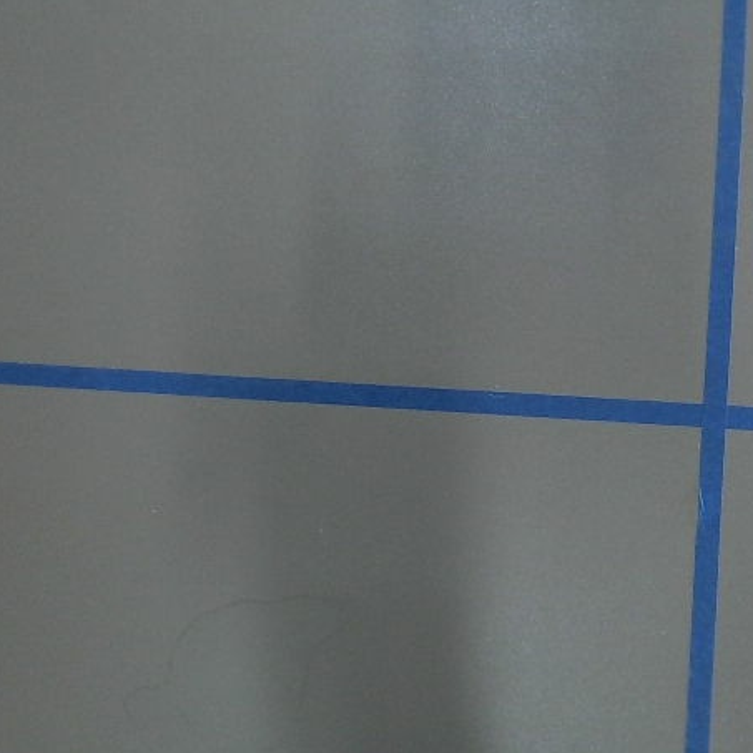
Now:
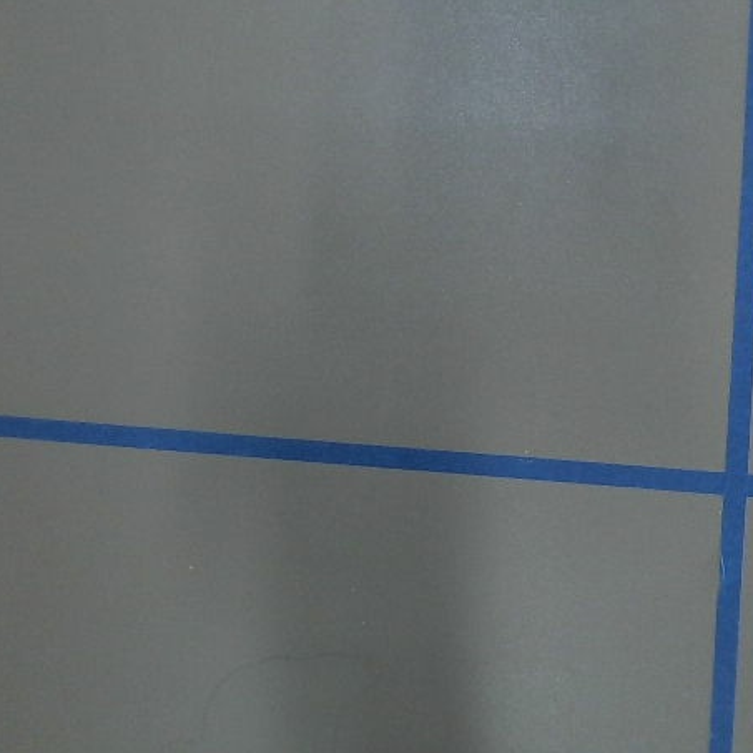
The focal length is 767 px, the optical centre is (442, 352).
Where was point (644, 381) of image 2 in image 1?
[619, 311]
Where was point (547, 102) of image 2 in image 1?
[516, 21]
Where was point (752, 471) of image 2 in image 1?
[731, 402]
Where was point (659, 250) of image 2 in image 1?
[634, 174]
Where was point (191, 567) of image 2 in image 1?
[157, 511]
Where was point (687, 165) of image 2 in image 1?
[663, 84]
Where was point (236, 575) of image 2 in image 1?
[203, 518]
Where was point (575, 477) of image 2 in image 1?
[549, 412]
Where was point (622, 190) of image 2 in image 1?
[595, 112]
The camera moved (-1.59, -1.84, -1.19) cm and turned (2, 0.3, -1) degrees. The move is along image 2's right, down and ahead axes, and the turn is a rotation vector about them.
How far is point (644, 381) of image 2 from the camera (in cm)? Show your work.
In image 1: (619, 311)
Lens distortion: small
Corrected for the turn = (619, 311) rotated by (-2, -0.3, 1) degrees = (615, 341)
Parallax in y = 341 - 381 = -40 px
Pixels from centre = 341 - 352 = -11 px
Depth = (focal length · move down - pixels from centre · move ahead) / parallax = (767 · (-1.84) - (-11) · (-1.19)) / (-40) = (-1411.28 - 13.09) / (-40) = -1424.37 / (-40) = 35.6 cm
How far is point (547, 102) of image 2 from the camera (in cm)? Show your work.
In image 1: (516, 21)
Lens distortion: small
Corrected for the turn = (516, 21) rotated by (-2, -0.3, 1) degrees = (516, 54)
Parallax in y = 54 - 102 = -48 px
Pixels from centre = 54 - 352 = -298 px
Depth = (focal length · move down - pixels from centre · move ahead) / parallax = (767 · (-1.84) - (-298) · (-1.19)) / (-48) = (-1411.28 - 354.62) / (-48) = -1765.9 / (-48) = 36.8 cm
